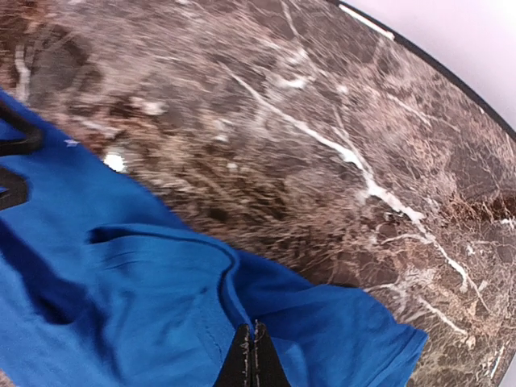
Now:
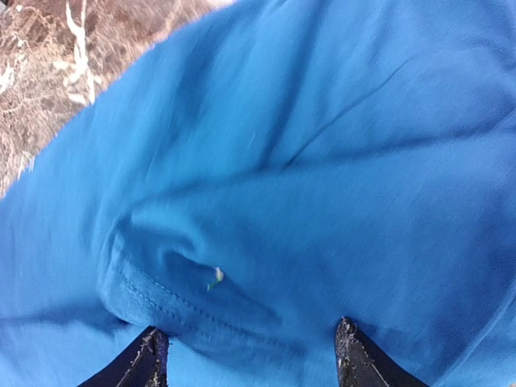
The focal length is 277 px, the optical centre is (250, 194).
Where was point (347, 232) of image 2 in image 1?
[144, 212]
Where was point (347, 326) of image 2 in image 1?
on the gripper
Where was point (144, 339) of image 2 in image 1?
on the gripper
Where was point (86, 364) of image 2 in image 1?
out of view
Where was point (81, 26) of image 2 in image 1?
[26, 67]
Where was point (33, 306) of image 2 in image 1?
out of view
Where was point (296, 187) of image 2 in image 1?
[122, 186]
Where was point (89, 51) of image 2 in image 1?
[28, 88]
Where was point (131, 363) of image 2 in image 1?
on the gripper
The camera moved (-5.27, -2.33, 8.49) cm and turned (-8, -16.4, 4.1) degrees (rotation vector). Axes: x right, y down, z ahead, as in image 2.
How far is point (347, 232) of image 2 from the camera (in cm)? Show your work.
Match in image 1: (144, 212)
Lens distortion: too large to triangulate
Estimated depth ~ 9.5 cm
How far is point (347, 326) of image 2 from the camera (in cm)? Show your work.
Match in image 1: it moves with the camera, so can't triangulate
Estimated depth ~ 8.4 cm
